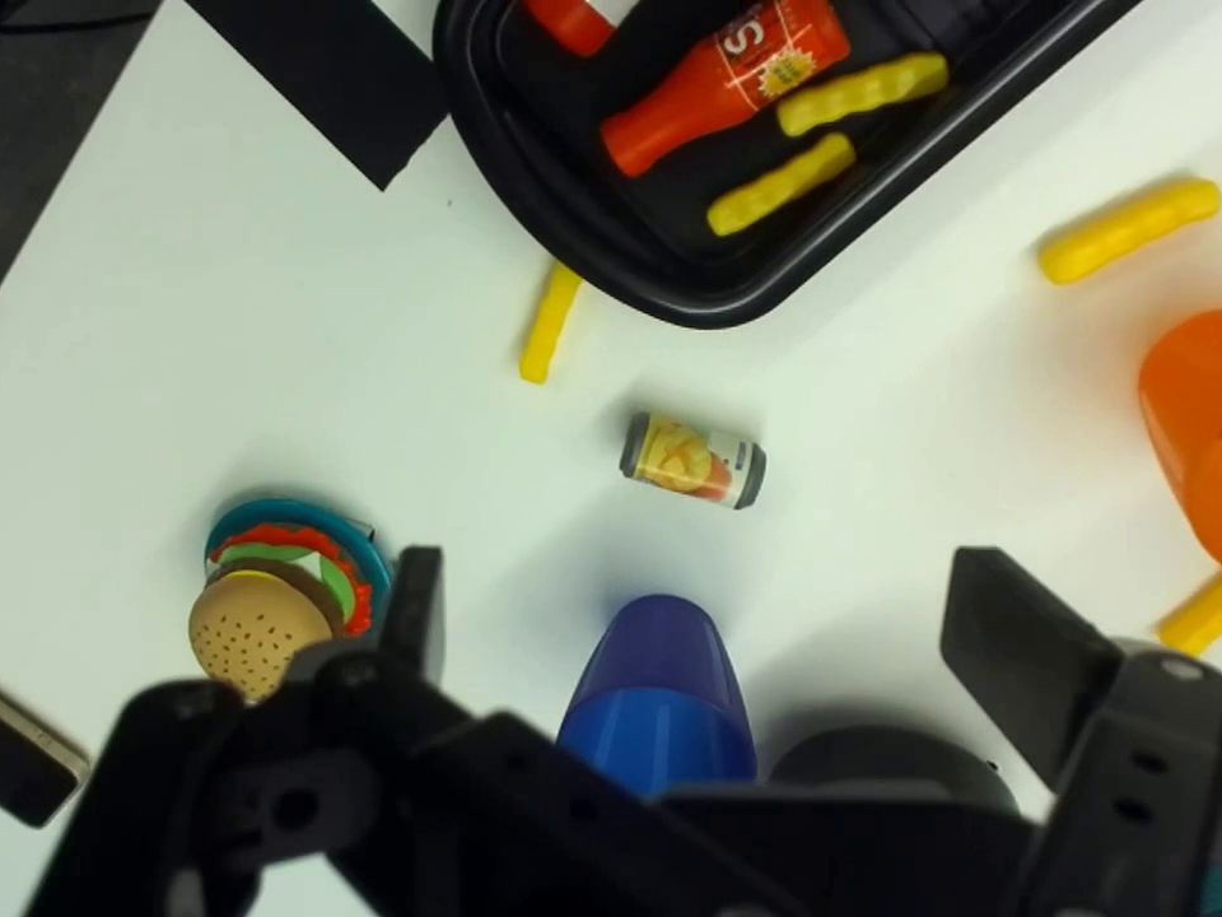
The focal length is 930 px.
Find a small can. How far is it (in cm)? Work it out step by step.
Position in the image: (703, 462)
Edge pixels: (626, 441), (763, 480)
Apparent span = sqrt((763 - 626)^2 + (480 - 441)^2) = 142 px
True span ≈ 5.5 cm
Distance from the camera = focal length * true span / apparent span = 930 * 5.5 / 142 = 36.0 cm
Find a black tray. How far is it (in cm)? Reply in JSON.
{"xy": [618, 227], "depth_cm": 33.1}
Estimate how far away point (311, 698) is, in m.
0.11
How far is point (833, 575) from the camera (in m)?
0.40
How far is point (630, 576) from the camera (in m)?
0.42
